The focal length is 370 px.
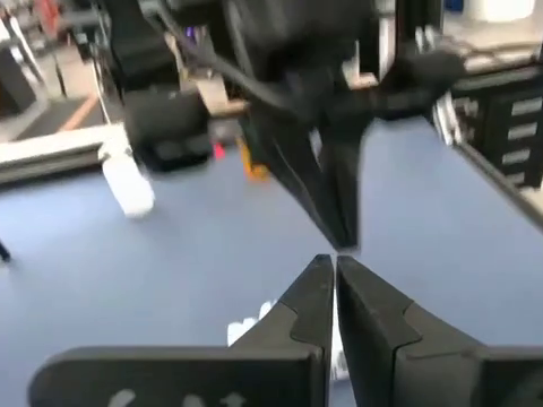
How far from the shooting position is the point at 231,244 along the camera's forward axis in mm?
352

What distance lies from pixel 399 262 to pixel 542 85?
38.5 cm

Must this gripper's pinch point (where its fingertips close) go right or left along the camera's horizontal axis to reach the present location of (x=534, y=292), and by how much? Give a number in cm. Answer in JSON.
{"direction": "right", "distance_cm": 16.6}

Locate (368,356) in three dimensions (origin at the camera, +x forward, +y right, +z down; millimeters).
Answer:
(70, 19, 30)

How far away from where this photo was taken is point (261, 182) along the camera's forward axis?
430mm

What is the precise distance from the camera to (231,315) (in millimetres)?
283

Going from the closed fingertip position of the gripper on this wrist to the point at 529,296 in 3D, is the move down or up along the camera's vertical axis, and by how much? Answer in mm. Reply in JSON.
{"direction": "down", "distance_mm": 45}

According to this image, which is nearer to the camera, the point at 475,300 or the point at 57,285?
the point at 475,300

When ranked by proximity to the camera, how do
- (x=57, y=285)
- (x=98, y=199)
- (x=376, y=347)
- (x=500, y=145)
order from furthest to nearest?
1. (x=500, y=145)
2. (x=98, y=199)
3. (x=57, y=285)
4. (x=376, y=347)

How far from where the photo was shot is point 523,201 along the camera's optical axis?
30.7 cm

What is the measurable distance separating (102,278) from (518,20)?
160.67 inches

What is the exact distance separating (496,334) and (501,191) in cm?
16.1

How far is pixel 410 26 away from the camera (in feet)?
1.409

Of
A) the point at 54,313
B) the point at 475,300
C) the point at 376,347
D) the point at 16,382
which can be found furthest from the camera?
the point at 54,313

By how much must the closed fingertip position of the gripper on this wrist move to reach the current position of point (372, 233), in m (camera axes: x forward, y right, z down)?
(0.215, 0.072, 0.007)

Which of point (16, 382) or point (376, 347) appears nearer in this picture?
point (376, 347)

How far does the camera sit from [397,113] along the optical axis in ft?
0.748

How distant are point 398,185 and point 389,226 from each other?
0.213 ft

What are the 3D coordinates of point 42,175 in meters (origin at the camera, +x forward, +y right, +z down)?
(0.523, -0.311, -0.038)

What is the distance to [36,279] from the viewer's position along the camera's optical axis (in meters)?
0.363

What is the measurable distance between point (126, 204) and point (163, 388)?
400 millimetres

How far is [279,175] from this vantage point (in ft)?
0.677

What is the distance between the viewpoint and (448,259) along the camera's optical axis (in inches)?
11.06

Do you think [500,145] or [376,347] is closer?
[376,347]

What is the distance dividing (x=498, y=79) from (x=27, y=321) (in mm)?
600

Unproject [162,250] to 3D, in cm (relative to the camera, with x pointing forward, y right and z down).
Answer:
(36.5, -10.5, 4.6)

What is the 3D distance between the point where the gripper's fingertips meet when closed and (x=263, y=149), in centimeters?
10.2
